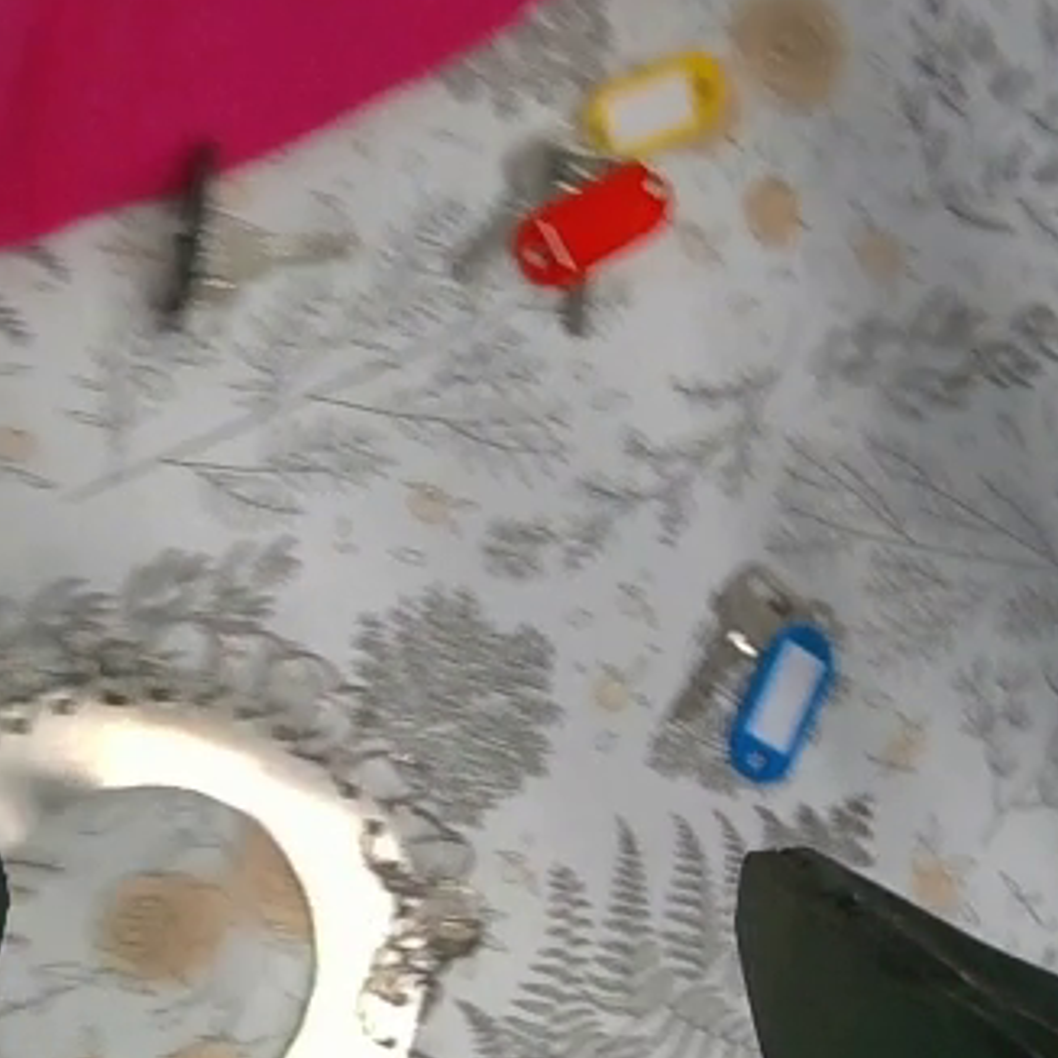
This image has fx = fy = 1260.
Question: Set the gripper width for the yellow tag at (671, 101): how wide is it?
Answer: ~2 cm

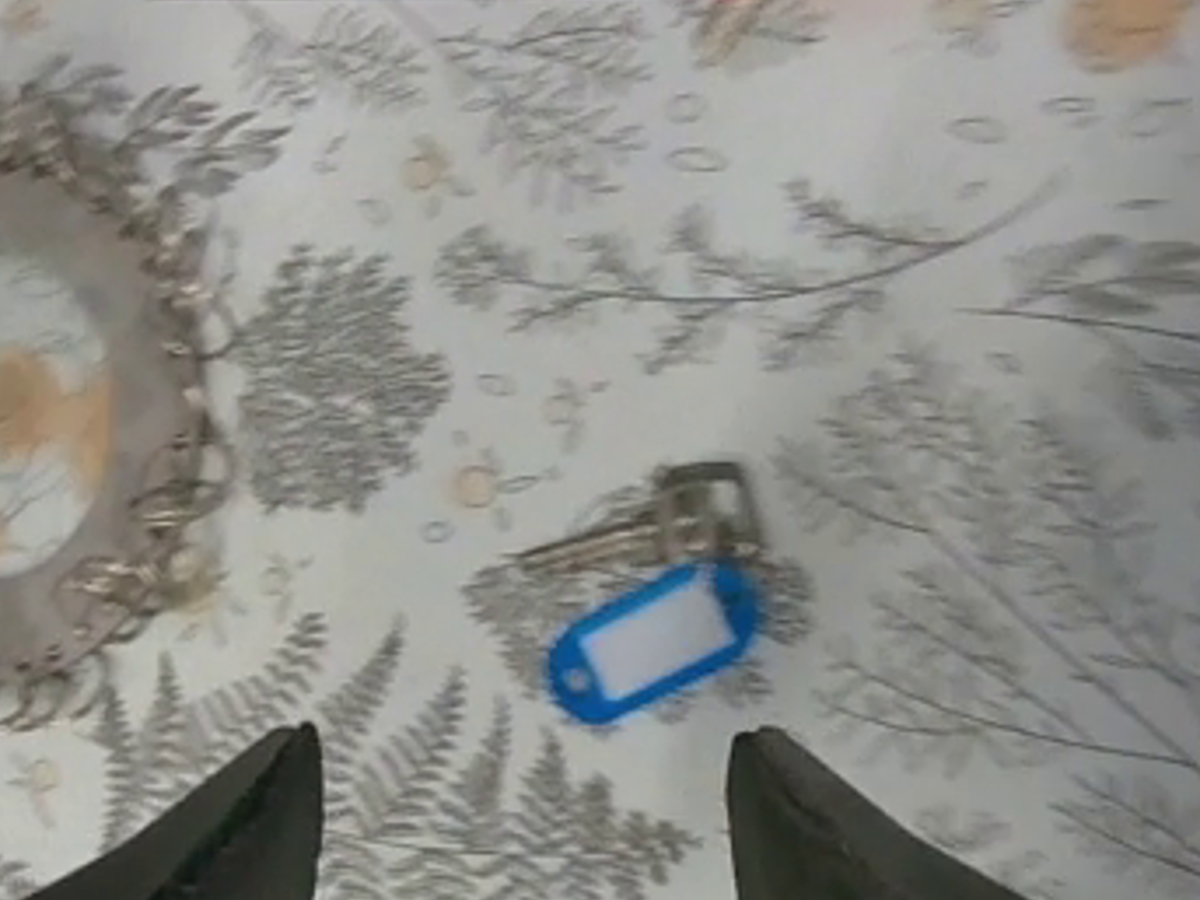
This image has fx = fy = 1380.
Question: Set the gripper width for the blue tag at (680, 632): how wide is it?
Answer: ~2 cm

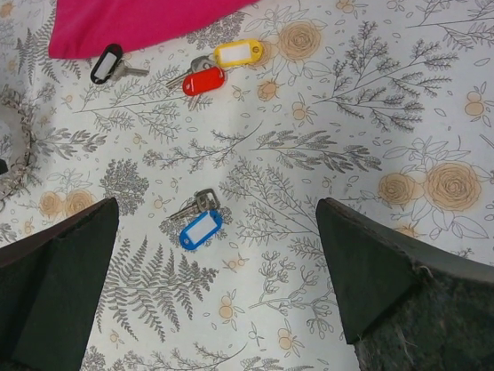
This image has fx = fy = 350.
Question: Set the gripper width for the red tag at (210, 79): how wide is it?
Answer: ~2 cm

